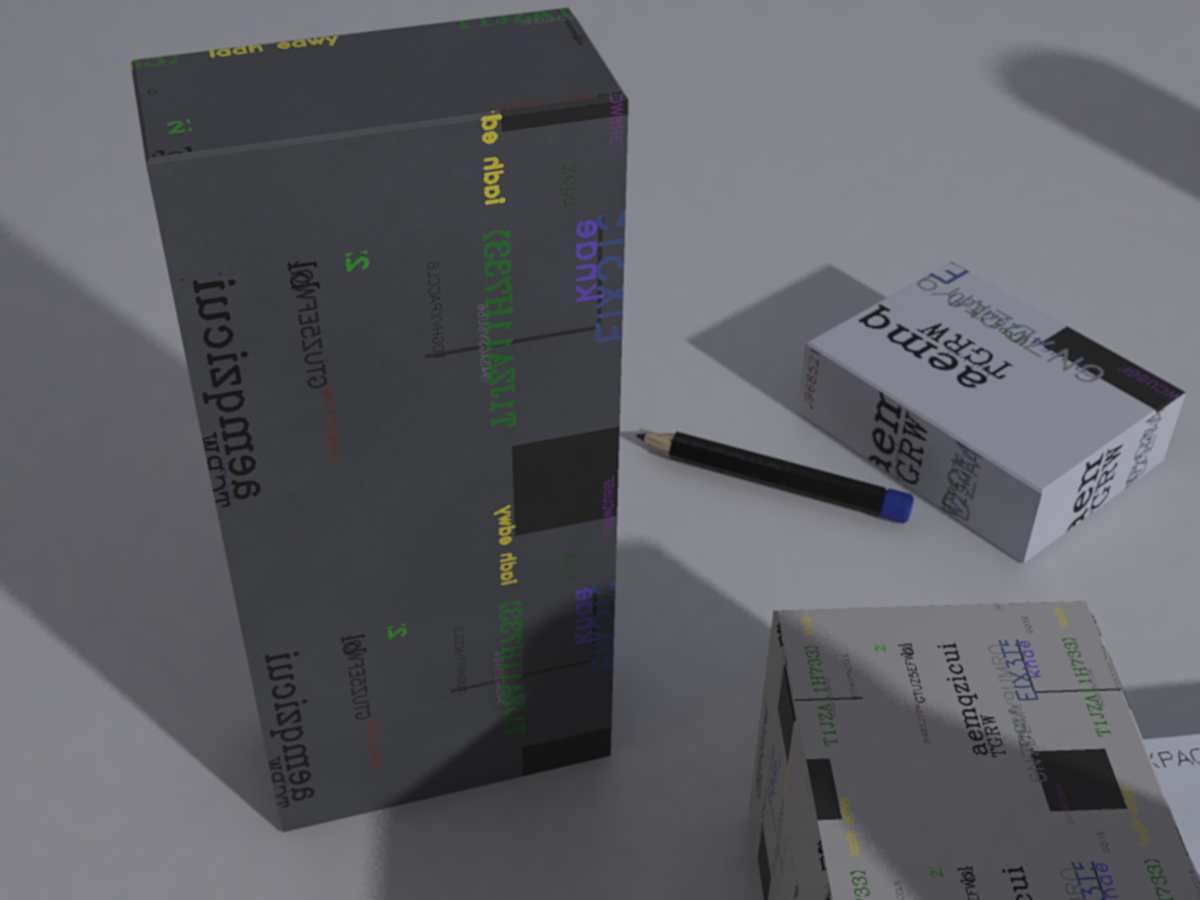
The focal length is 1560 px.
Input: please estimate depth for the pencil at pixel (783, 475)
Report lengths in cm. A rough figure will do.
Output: 46 centimeters
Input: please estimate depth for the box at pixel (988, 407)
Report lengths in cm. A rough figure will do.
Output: 45 centimeters
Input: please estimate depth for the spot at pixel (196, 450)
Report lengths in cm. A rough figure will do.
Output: 48 centimeters
